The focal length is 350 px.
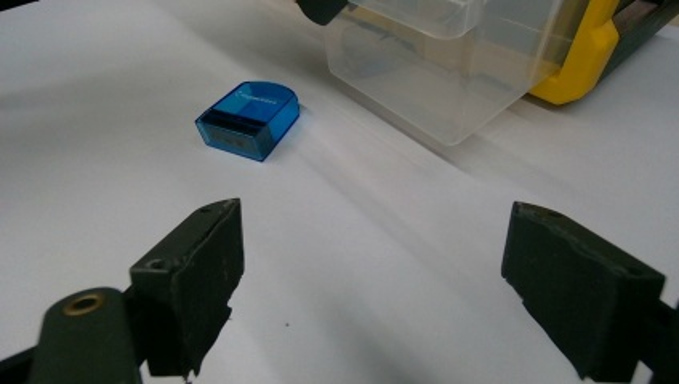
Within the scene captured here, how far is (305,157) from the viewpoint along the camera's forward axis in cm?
22.8

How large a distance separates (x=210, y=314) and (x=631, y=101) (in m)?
0.287

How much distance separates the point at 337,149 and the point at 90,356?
7.56 inches

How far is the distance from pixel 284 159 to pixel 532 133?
0.160m

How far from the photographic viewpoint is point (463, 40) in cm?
15.3

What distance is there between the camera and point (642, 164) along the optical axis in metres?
0.197

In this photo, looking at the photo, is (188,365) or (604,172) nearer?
(188,365)

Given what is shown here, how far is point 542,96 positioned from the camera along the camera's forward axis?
22.8 centimetres

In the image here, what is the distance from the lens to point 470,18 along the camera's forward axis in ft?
0.439

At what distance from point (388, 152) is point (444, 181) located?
0.041m

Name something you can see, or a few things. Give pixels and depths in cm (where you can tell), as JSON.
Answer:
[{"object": "clear plastic drawer", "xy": [449, 72]}, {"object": "small blue box", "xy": [250, 119], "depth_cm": 23.0}]

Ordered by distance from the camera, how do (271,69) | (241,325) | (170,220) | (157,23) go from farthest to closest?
(157,23)
(271,69)
(170,220)
(241,325)

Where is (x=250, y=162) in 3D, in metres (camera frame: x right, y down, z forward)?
(-0.059, -0.020, 0.231)

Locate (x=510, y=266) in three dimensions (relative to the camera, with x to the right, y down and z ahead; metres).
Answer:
(0.046, 0.020, 0.094)

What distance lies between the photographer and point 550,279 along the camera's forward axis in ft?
0.256

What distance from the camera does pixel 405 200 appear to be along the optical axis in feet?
0.644

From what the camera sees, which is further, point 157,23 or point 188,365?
point 157,23

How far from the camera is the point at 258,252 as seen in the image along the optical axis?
185 millimetres
